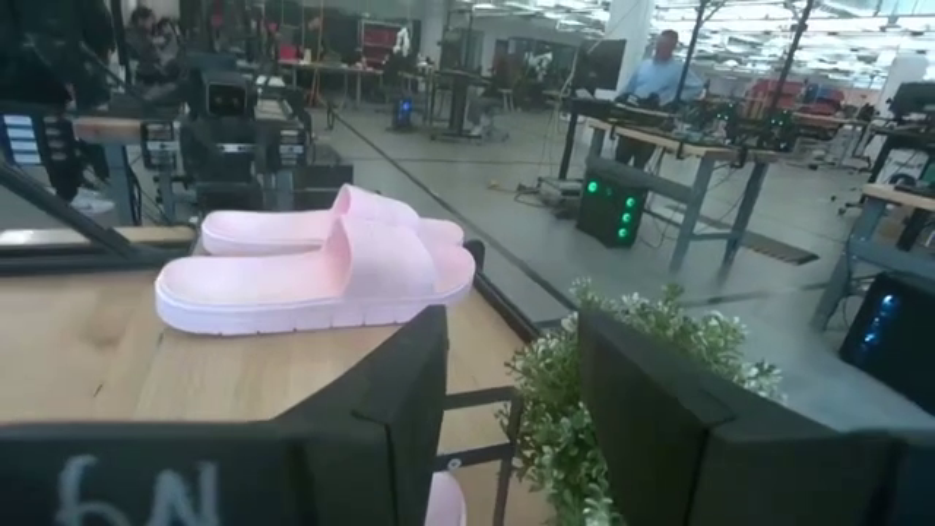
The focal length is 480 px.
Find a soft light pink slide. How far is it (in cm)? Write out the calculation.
Location: (377, 275)
Edge pixels: (155, 286), (474, 262)
Apparent size = √((474 - 155)² + (286 - 262)²) = 320 px
True size ≈ 25.1 cm
Depth = focal length × true size / apparent size = 480 × 25.1 / 320 = 37.6 cm
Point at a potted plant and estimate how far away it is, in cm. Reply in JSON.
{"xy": [560, 458], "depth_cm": 27.8}
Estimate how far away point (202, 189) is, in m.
0.572
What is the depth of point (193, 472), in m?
0.035
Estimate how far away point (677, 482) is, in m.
0.065
